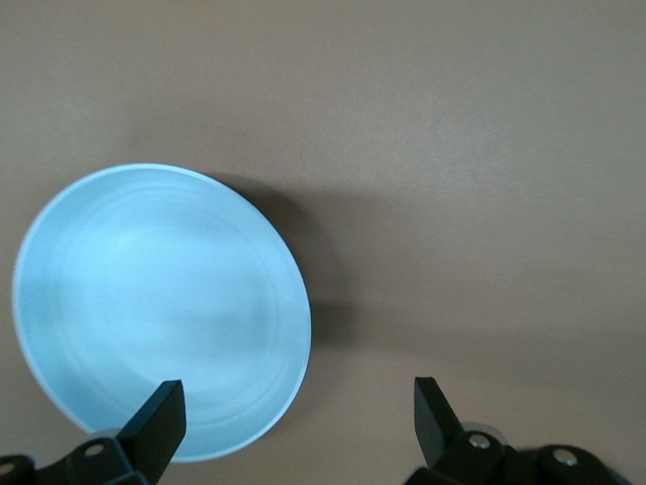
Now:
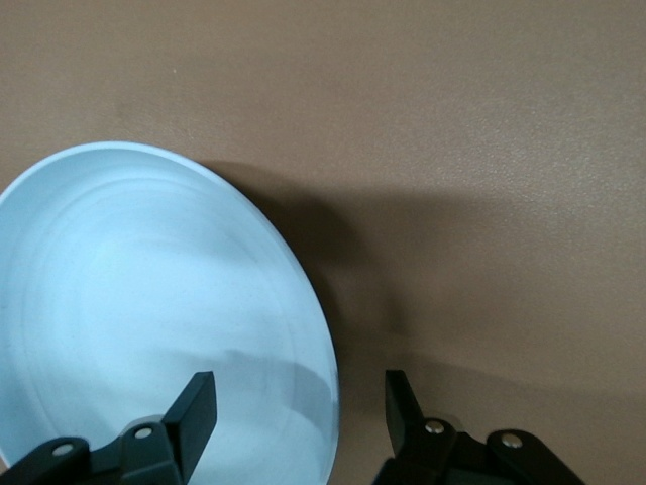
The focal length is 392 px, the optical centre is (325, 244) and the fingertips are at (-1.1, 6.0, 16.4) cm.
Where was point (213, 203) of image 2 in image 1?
[213, 201]
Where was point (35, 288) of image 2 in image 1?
[68, 272]
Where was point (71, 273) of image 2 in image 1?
[97, 260]
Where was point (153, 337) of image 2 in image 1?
[168, 302]
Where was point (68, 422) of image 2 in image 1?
[100, 373]
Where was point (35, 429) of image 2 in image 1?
[74, 381]
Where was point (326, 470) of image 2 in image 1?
[298, 382]
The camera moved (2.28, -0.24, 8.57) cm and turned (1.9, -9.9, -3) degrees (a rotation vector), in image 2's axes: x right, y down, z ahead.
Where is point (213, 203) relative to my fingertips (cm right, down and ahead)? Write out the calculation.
In image 1: (213, 201)
Lens distortion: small
Corrected for the turn = (213, 201) rotated by (-1.9, 9.9, 3) degrees = (286, 211)
Disparity in x = 286 - 213 = 73 px
Pixels from centre = 286 - 325 = -39 px
Depth = (focal length · move right - pixels from centre · move ahead) / disparity = (392 · 2.28 - (-39) · 8.57) / 73 = (893.76 - (-334.23)) / 73 = 1227.99 / 73 = 16.8 cm
Right of the camera = (x - centre x) · depth / focal length = (213 - 325) · 16.8 / 392 = -4.8 cm
Down from the camera = (y - centre y) · depth / focal length = (203 - 244) · 16.8 / 392 = -1.8 cm
Offset = (right, down, depth) - fingertips = (-4.8, -1.8, 16.8) - (-1.1, 6.0, 16.4) = (-3.7, -7.8, 0.4) cm
Is that point where the fingertips would close? no
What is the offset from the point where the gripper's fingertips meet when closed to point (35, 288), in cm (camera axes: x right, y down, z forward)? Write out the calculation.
In image 1: (68, 272)
Lens distortion: small
Corrected for the turn = (68, 272) rotated by (-1.9, 9.9, 3) degrees = (154, 271)
Disparity in x = 154 - 35 = 119 px
Pixels from centre = 154 - 325 = -171 px
Depth = (focal length · move right - pixels from centre · move ahead) / disparity = (392 · 2.28 - (-171) · 8.57) / 119 = (893.76 - (-1465.47)) / 119 = 2359.23 / 119 = 19.8 cm
Right of the camera ≈ -14.8 cm
Down from the camera ≈ 2.3 cm
Offset = (right, down, depth) - fingertips = (-14.8, 2.3, 19.8) - (-1.1, 6.0, 16.4) = (-13.7, -3.7, 3.4) cm
Is that point where the fingertips would close? no
